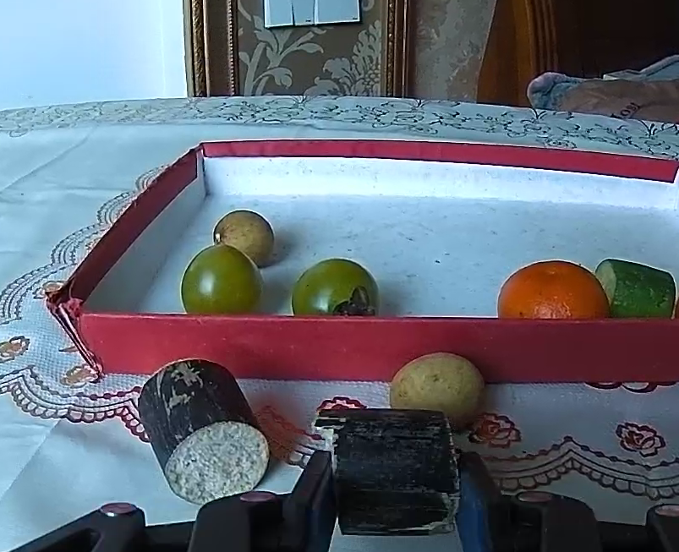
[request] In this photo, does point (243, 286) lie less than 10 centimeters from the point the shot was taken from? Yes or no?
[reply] No.
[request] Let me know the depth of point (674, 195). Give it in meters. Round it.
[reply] Roughly 0.37 meters.
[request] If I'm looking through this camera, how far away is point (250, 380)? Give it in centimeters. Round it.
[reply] Roughly 23 centimeters.
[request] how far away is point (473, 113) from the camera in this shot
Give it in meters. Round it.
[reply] Roughly 0.61 meters.
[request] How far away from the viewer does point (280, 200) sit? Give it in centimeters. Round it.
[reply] Roughly 39 centimeters.
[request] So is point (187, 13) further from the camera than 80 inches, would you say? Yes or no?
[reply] No.
